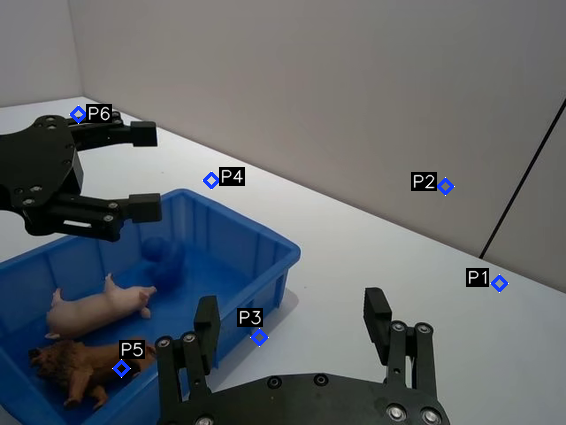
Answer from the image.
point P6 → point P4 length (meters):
0.42
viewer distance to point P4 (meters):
0.60
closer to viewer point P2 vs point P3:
point P3
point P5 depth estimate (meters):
0.28
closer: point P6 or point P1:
point P1
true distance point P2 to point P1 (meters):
0.15
